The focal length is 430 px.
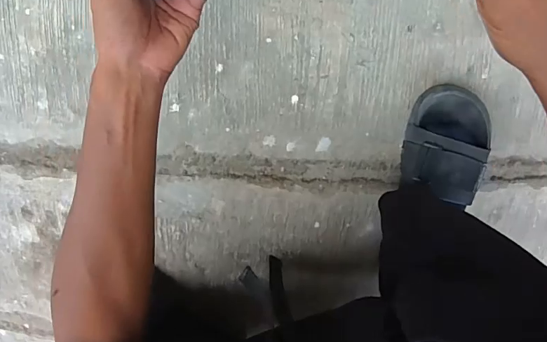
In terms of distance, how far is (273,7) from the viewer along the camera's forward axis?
45.2 centimetres

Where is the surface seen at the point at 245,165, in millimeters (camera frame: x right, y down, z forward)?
(-34, -7, 536)

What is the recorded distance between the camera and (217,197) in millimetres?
550

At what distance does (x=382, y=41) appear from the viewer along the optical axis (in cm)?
47.4

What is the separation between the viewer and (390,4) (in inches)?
18.01

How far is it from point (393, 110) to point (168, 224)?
32.4 cm

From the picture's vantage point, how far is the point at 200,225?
0.565 metres

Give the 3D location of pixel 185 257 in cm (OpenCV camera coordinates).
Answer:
(-12.1, 12.1, 58.6)

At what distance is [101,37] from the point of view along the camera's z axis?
0.274 meters

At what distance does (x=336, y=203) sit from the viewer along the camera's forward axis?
563mm

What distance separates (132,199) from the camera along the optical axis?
0.309m

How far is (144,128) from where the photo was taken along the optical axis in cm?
30.7

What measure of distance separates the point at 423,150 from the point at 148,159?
0.321 metres

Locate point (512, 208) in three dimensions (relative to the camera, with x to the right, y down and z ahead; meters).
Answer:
(0.366, 0.068, 0.593)
